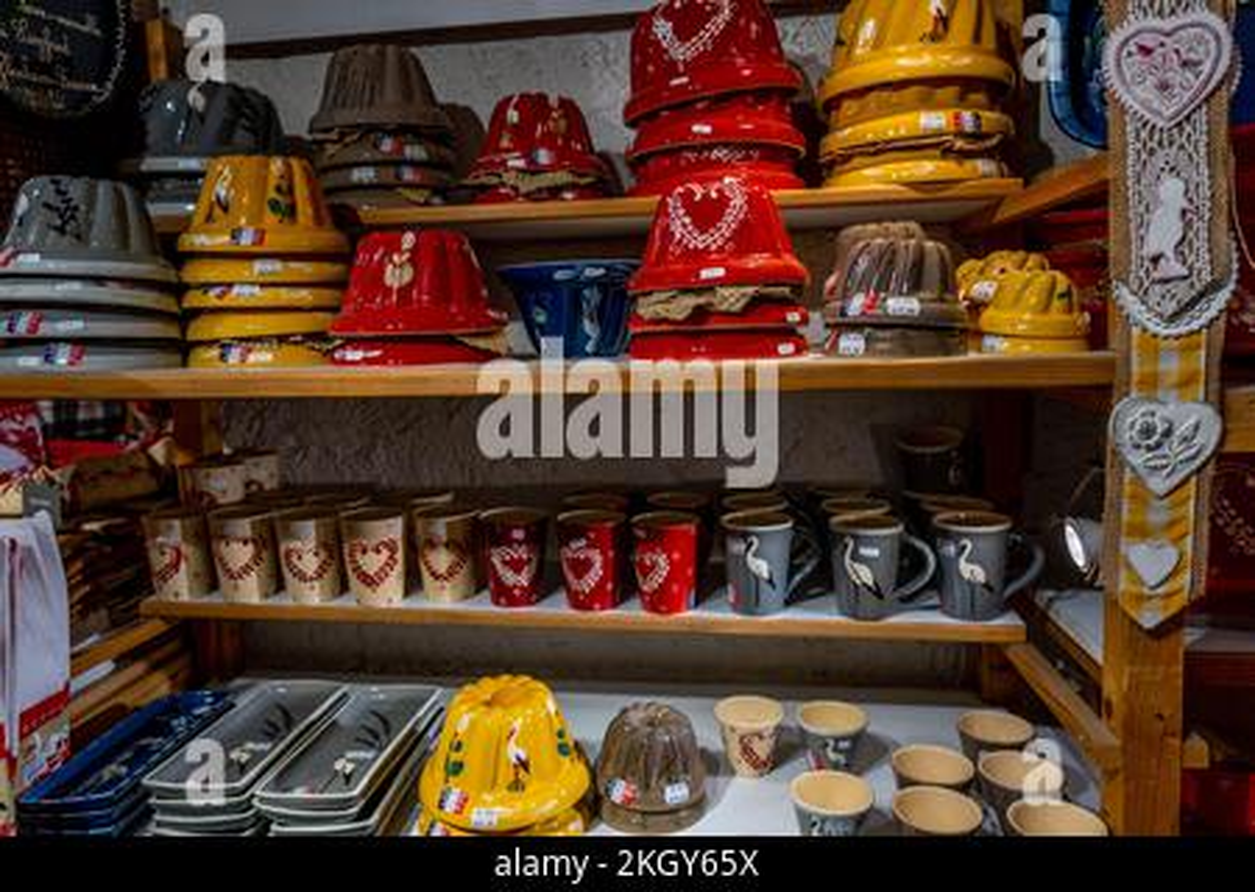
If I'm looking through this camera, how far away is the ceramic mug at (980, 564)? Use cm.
109.1 cm
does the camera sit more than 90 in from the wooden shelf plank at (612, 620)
no
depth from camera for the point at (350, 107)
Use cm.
120.6 cm
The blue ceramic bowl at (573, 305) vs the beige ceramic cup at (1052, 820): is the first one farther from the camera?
yes
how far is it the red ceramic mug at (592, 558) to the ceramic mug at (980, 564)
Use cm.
36.0 cm
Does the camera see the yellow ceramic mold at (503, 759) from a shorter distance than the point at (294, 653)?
yes
